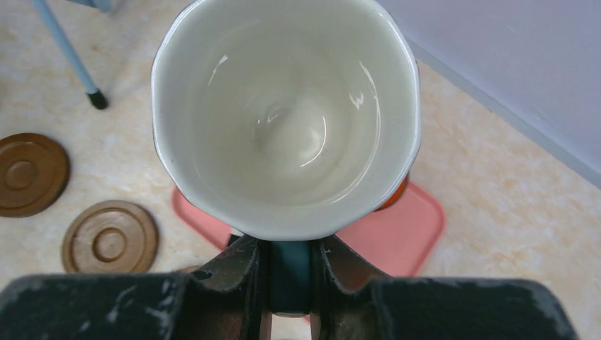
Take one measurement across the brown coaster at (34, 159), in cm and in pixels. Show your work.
Actual size ≈ 10.5 cm
Opposite edges: (34, 134), (34, 214)
Size in the image = 214 − 134 = 80 px
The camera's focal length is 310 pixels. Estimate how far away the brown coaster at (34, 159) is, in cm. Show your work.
Distance = focal length × actual size / size in the image = 310 × 10.5 / 80 = 40.7 cm
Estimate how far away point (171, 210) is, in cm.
39.0
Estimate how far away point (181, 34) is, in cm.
9.0
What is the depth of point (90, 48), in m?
0.44
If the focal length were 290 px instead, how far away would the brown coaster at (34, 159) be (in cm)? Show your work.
Distance = focal length × actual size / size in the image = 290 × 10.5 / 80 = 38.1 cm
